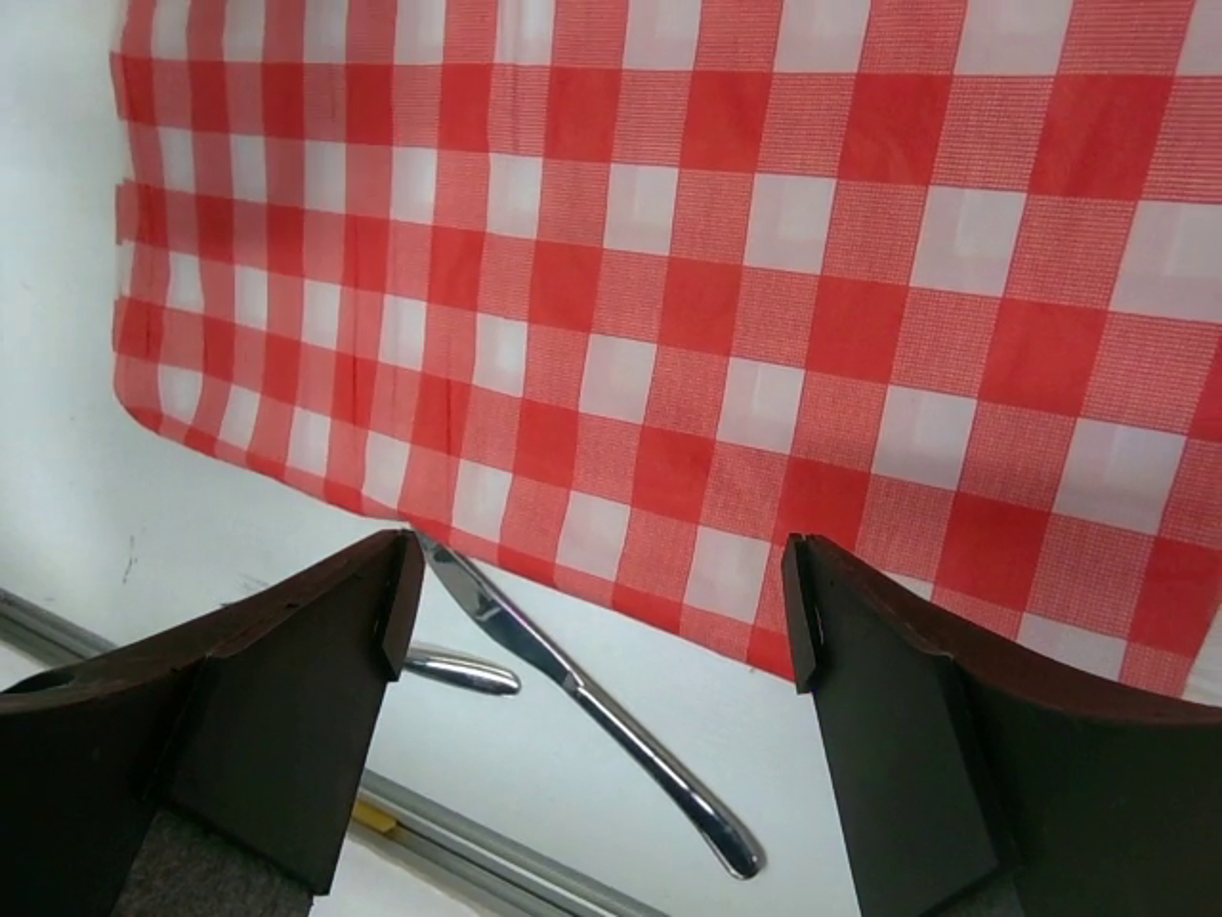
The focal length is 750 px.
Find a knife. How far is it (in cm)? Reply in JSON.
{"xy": [472, 591], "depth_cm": 36.0}
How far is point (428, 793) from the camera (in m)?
0.407
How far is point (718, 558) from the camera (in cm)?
28.3
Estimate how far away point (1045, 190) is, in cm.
22.1
